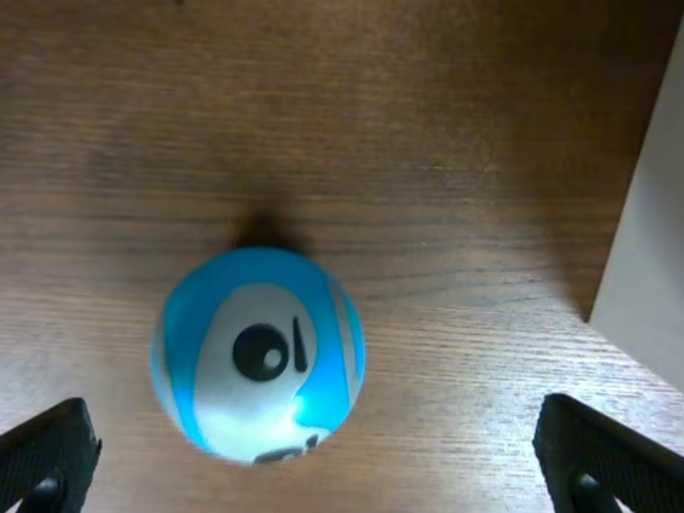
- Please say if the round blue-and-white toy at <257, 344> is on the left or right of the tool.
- left
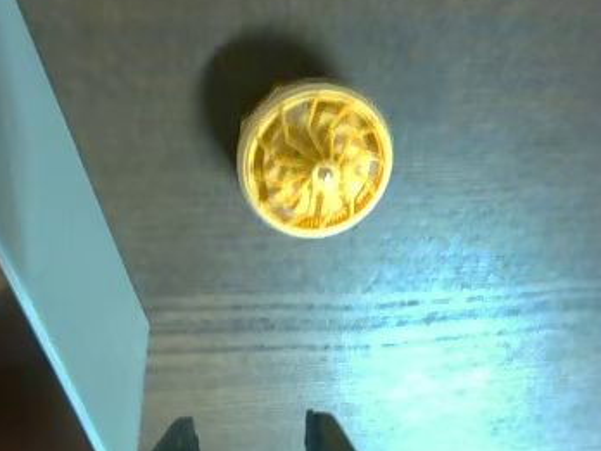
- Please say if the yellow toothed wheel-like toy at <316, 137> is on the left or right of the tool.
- right
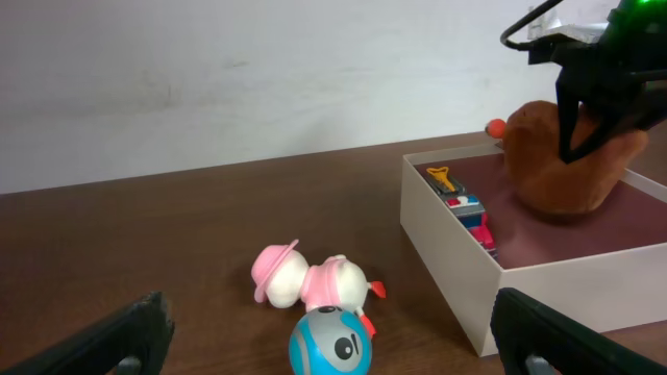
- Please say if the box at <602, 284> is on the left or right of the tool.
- right
